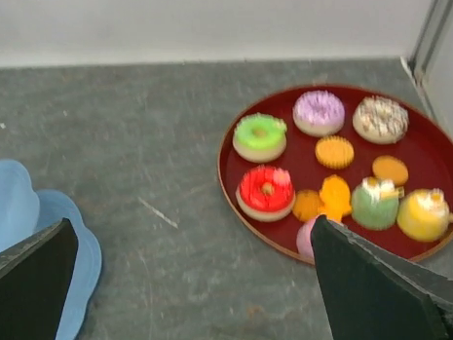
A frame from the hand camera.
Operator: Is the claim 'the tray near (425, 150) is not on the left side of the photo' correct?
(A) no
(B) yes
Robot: B
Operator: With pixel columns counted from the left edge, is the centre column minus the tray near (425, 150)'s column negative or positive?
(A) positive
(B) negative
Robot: B
